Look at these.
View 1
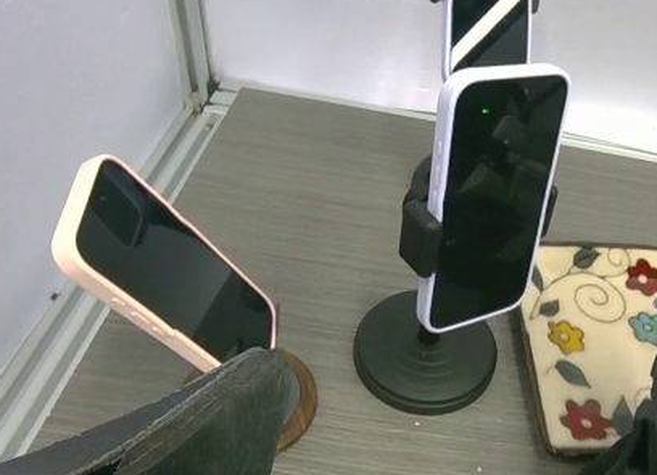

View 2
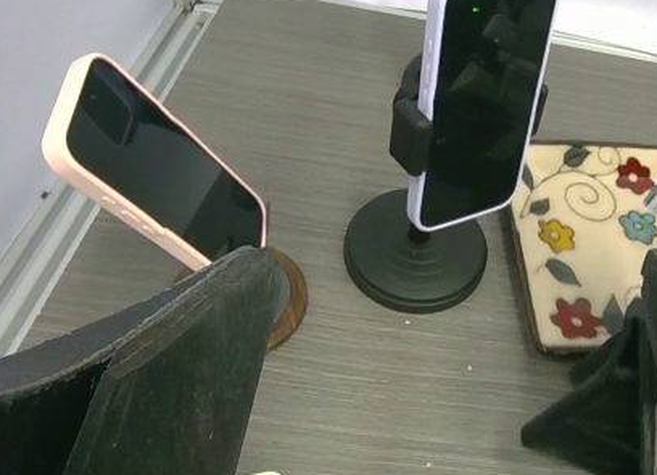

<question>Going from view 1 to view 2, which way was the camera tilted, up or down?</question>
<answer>down</answer>
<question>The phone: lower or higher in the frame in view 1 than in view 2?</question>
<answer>lower</answer>
